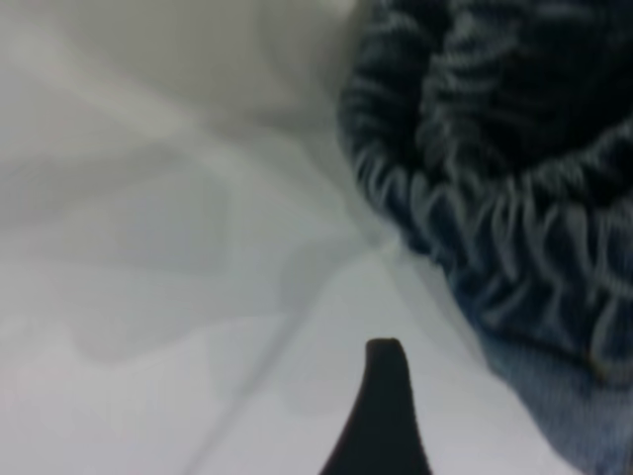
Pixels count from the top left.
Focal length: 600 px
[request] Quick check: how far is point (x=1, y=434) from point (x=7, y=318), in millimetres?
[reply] 33
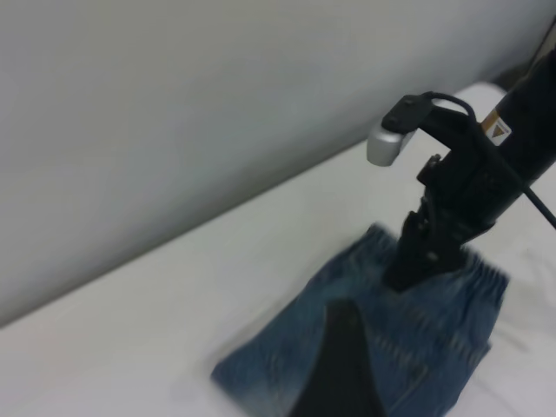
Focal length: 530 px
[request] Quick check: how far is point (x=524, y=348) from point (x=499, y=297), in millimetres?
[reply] 56
